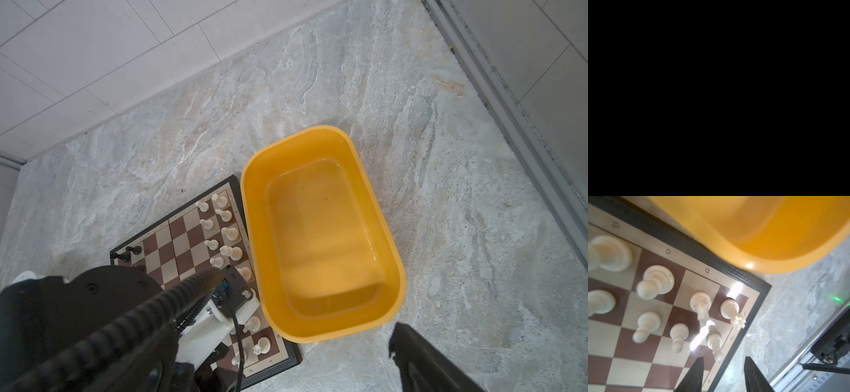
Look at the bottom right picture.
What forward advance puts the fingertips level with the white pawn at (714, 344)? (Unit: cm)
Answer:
1.9 cm
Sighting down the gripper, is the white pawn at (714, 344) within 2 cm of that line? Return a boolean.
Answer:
True
